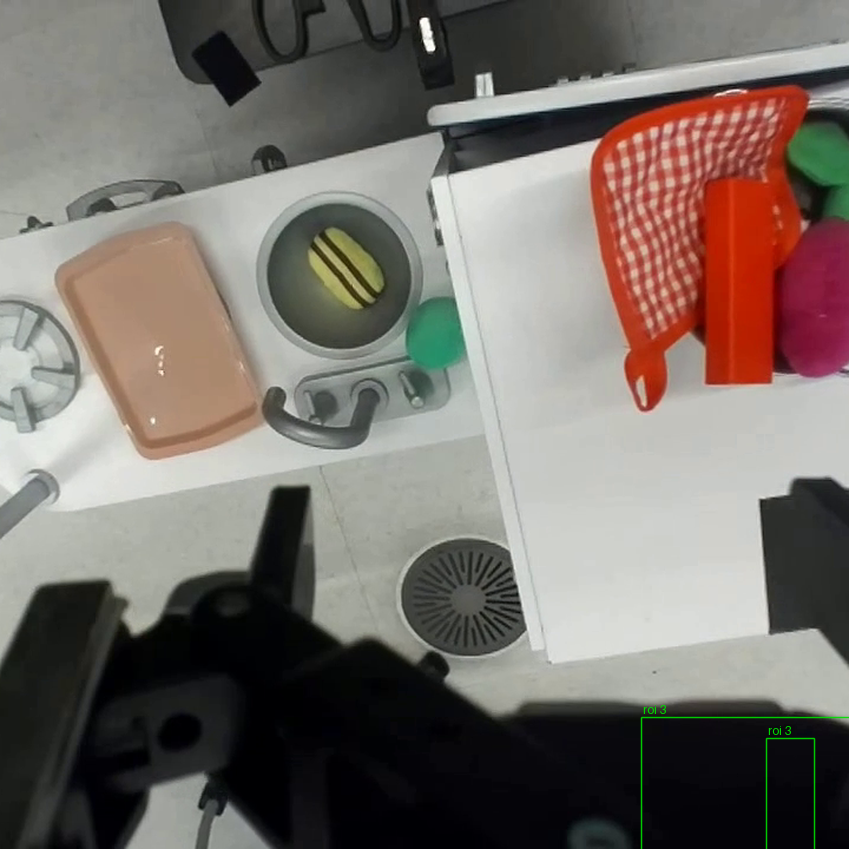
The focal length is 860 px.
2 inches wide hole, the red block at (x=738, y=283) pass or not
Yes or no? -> yes
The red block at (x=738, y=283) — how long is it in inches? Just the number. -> 3.6
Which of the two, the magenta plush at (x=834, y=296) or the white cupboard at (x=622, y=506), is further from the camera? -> white cupboard
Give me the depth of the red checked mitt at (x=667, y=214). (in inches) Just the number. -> 15.3
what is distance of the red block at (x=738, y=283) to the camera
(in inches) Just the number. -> 15.2
